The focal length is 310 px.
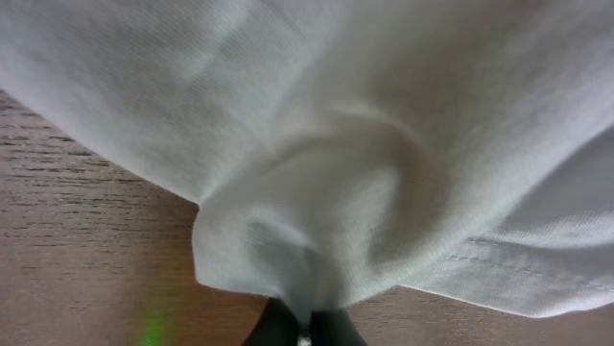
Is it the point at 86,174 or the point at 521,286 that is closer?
the point at 86,174

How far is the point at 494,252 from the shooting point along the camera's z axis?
0.318 feet

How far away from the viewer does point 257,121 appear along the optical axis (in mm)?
69

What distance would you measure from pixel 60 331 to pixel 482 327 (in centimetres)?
16.6

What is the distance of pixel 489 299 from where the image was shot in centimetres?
10.6

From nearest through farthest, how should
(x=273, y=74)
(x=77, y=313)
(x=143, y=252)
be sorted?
(x=273, y=74) < (x=143, y=252) < (x=77, y=313)

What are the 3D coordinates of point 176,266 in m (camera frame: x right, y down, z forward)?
(-0.040, 0.028, 0.094)

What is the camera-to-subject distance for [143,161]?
70mm

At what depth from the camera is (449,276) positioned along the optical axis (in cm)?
10.2

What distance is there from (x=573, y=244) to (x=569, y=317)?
54 millimetres

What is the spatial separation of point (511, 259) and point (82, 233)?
12.7 cm

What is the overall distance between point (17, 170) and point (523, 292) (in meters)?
0.148

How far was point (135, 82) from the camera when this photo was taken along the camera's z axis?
60mm

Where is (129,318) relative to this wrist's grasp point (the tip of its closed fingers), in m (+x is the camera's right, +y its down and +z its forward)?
(-0.064, 0.019, 0.017)

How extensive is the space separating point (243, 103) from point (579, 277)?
11.8cm

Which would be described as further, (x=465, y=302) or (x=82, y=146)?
(x=465, y=302)

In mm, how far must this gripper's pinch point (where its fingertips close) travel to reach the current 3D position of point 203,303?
39

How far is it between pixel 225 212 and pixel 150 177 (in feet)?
0.063

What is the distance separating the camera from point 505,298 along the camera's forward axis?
0.106m

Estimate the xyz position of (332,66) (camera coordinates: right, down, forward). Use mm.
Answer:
(5, -22, 65)

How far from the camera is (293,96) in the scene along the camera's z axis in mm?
68

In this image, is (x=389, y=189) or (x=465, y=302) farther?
(x=465, y=302)

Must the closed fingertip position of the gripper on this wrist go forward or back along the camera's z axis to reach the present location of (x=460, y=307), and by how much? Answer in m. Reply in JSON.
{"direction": "forward", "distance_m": 0.021}

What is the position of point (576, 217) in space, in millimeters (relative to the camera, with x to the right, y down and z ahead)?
(76, 12, 87)

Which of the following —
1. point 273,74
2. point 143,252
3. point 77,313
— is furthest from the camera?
point 77,313

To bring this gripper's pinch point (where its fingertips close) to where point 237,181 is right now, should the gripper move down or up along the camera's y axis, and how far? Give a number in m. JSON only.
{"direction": "up", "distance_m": 0.032}

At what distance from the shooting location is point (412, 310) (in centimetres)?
11.7
